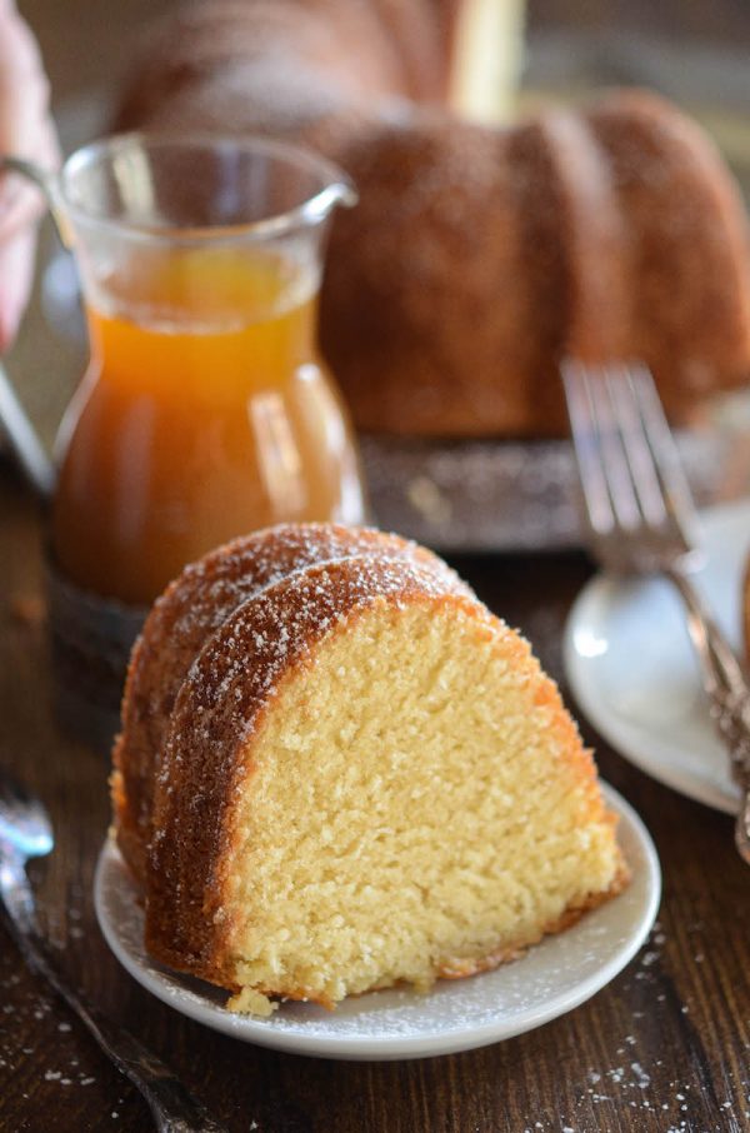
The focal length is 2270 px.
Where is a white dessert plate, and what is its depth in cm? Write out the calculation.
Pixel: (414, 1012)
Opposite edges: (139, 982), (639, 947)
Size in pixels = sqrt((639 - 139)^2 + (982 - 947)^2) = 501 px
Actual size ≈ 11.4 cm
Distance from the camera = focal length * actual size / size in pixels = 2270 * 11.4 / 501 = 51.7 cm
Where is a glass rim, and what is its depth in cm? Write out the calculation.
Pixel: (208, 233)
Opposite edges: (55, 180), (355, 190)
Size in pixels = sqrt((355 - 55)^2 + (190 - 180)^2) = 300 px
Actual size ≈ 8.2 cm
Distance from the camera = focal length * actual size / size in pixels = 2270 * 8.2 / 300 = 62.0 cm
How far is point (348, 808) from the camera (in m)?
0.517
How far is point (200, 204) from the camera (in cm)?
65.5
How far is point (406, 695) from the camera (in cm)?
51.7
